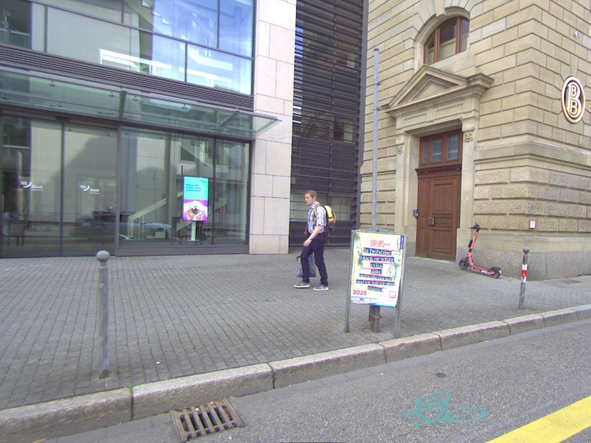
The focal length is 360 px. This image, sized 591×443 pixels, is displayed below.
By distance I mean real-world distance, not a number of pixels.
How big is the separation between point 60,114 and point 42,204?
1810 cm

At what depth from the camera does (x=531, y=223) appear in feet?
28.9

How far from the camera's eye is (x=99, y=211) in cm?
970

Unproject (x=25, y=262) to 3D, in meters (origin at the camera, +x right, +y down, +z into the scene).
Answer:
(-5.60, 0.82, 7.91)

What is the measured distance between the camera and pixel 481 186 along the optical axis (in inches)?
378

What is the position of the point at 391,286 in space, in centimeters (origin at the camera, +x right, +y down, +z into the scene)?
(190, 124, 708)

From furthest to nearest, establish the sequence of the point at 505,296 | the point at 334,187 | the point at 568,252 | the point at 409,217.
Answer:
the point at 334,187
the point at 409,217
the point at 568,252
the point at 505,296

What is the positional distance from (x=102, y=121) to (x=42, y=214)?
18.3 m

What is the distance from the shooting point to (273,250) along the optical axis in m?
11.4

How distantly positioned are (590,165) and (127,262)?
1278 centimetres

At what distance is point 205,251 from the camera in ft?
34.7

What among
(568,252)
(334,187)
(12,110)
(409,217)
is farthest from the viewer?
(334,187)

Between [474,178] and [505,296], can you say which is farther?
[474,178]

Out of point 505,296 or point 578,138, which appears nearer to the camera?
point 505,296

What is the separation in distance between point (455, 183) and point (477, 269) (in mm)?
2896

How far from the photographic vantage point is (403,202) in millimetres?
12087

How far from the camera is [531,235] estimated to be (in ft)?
28.7

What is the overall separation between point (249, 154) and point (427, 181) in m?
5.85

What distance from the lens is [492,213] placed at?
9313mm

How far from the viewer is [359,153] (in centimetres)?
1390

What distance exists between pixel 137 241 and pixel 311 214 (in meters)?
5.58

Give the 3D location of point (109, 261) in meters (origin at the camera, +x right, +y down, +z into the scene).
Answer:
(-4.15, 0.86, 8.43)

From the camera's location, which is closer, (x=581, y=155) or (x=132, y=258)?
(x=132, y=258)
